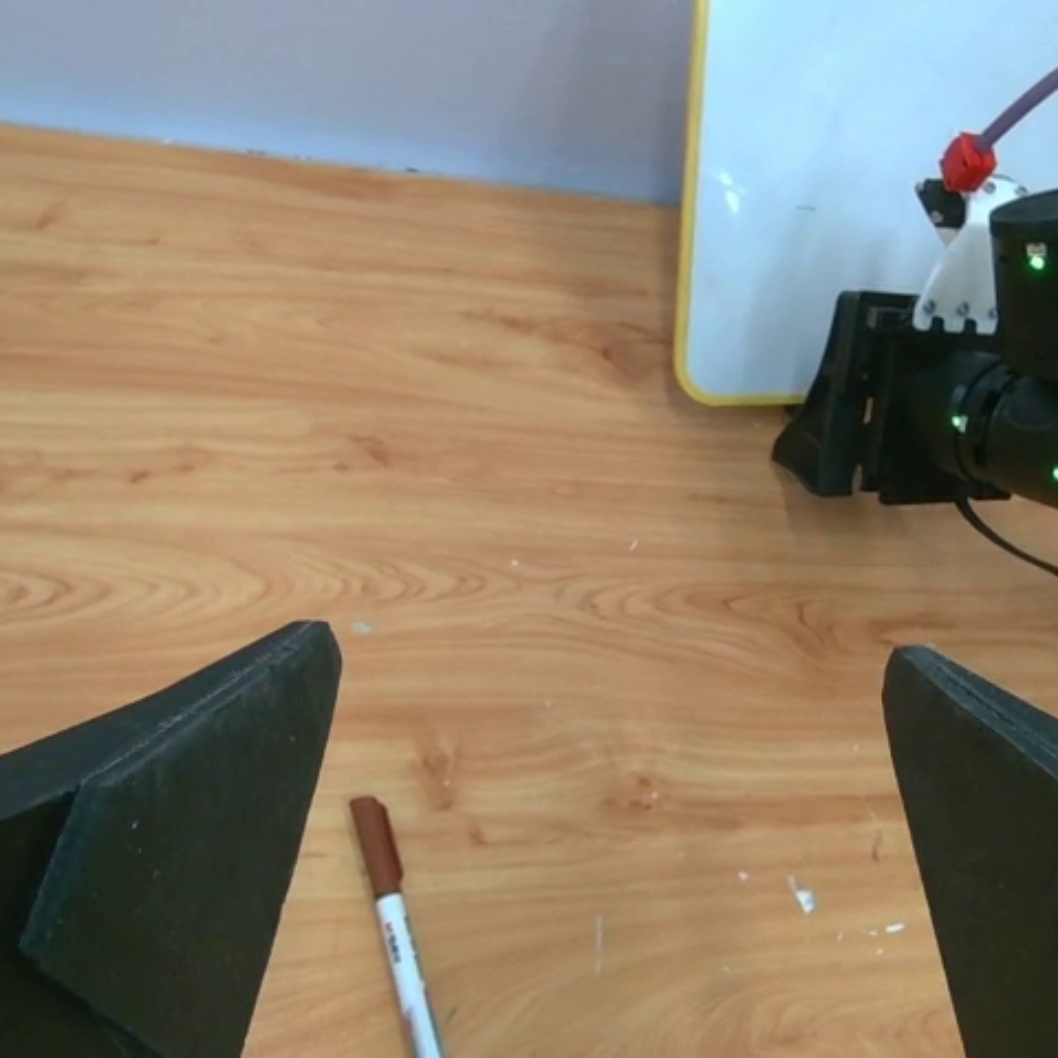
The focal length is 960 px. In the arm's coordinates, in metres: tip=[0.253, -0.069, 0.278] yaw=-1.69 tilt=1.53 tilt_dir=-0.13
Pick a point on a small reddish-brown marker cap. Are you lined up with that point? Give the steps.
Small reddish-brown marker cap: pixel (371, 814)
Going straight down, the gripper lands at: (470, 1013)
Error right in the image ≈ -0.050 m
Error up in the image ≈ 0.070 m
Image right, in the arm's axes = (cos(yaw), sin(yaw)) = (cos(-1.69), sin(-1.69)) = (-0.119, -0.993)
Image up, in the arm's axes = (-sin(yaw), cos(yaw)) = (0.993, -0.119)
Move = error right · image right + error up · image up = -0.050 · (-0.119, -0.993) + 0.070 · (0.993, -0.119) = (0.075, 0.041) m
New position = tip + move = (0.253, -0.069) + (0.075, 0.041) = (0.328, -0.028) m
Distance to move = √(0.075² + 0.041²) = 0.085 m
Lined up (within 0.02 m)? 0.085 ≥ 0.02, so no
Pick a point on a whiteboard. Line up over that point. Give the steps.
Whiteboard: pixel (838, 82)
Going straight down, the gripper lands at: (470, 1013)
Error right in the image ≈ 0.130 m
Error up in the image ≈ 0.417 m
Image right, in the arm's axes = (cos(yaw), sin(yaw)) = (cos(-1.69), sin(-1.69)) = (-0.119, -0.993)
Image up, in the arm's axes = (-sin(yaw), cos(yaw)) = (0.993, -0.119)
Move = error right · image right + error up · image up = 0.130 · (-0.119, -0.993) + 0.417 · (0.993, -0.119) = (0.399, -0.179) m
New position = tip + move = (0.253, -0.069) + (0.399, -0.179) = (0.652, -0.248) m
Distance to move = √(0.399² + (-0.179)²) = 0.437 m
Already lined up (within 0.02 m)? 0.437 ≥ 0.02, so no
